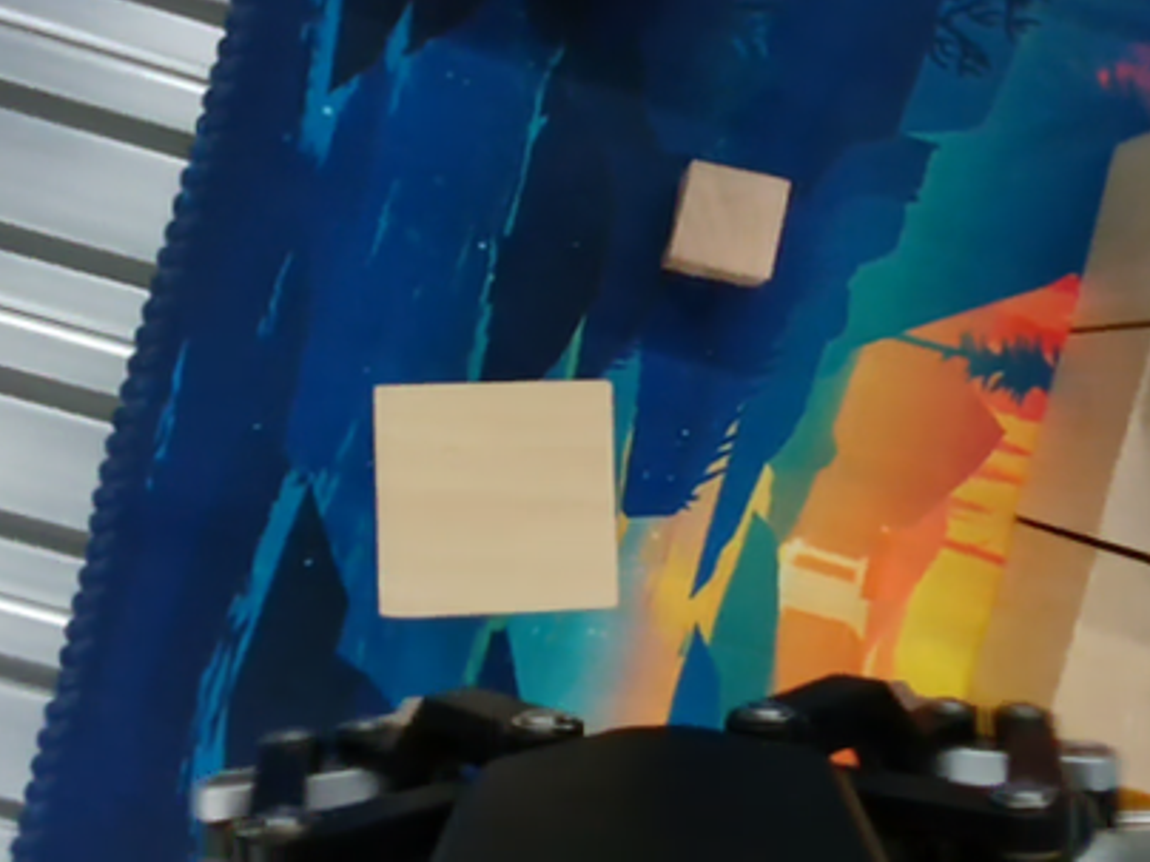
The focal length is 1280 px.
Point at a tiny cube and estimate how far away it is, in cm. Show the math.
Position in the image: (730, 203)
Endpoints: (717, 277), (738, 168)
Size in pixels = sqrt((738 - 717)^2 + (277 - 168)^2) = 111 px
True size ≈ 3.2 cm
Depth = focal length * true size / size in pixels = 1280 * 3.2 / 111 = 36.9 cm
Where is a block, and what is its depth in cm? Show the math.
Position in the image: (491, 448)
Endpoints: (378, 502), (614, 495)
Size in pixels = sqrt((614 - 378)^2 + (502 - 495)^2) = 236 px
True size ≈ 6.0 cm
Depth = focal length * true size / size in pixels = 1280 * 6.0 / 236 = 32.5 cm
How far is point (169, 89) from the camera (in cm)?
38.0
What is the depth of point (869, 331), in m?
0.399
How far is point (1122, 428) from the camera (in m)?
0.347
